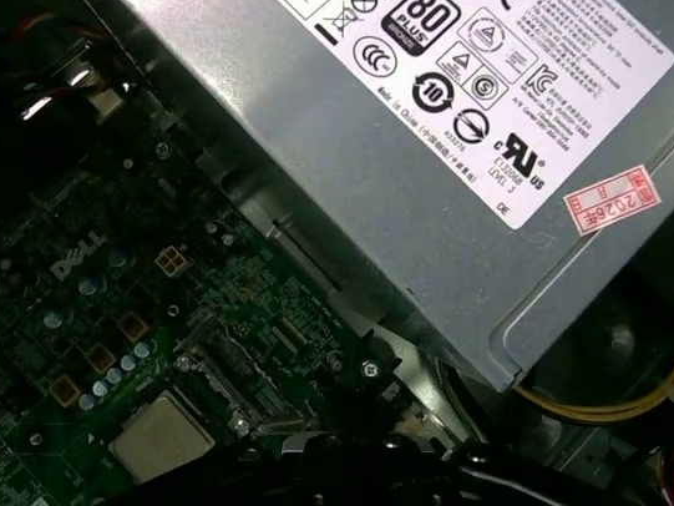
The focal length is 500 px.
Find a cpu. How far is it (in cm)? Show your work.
Location: (162, 438)
Edge pixels: (127, 470), (191, 415)
Size in pixels = sqrt((191 - 127)^2 + (470 - 415)^2) = 84 px
Real size ≈ 3.3 cm
Distance from the camera = focal length * real size / size in pixels = 500 * 3.3 / 84 = 19.6 cm
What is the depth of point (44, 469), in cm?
20.0
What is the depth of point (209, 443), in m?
0.200
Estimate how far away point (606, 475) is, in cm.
21.4
